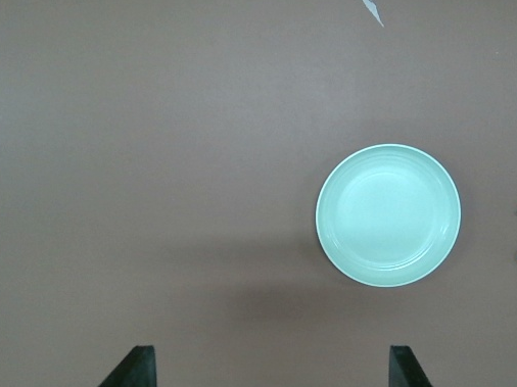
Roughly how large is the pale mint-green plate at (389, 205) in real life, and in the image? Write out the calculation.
Physical span ≈ 19.6 cm
Edge pixels: (316, 215), (460, 215)
Apparent span = 460 − 316 = 144 px
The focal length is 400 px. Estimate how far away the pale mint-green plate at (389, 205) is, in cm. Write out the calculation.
Depth = focal length × physical span / apparent span = 400 × 19.6 / 144 = 54.4 cm
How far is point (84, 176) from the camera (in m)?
0.56
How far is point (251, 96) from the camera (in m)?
0.54
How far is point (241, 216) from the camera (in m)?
0.56
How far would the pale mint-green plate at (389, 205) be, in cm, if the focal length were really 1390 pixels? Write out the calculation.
Depth = focal length × physical span / apparent span = 1390 × 19.6 / 144 = 189.2 cm
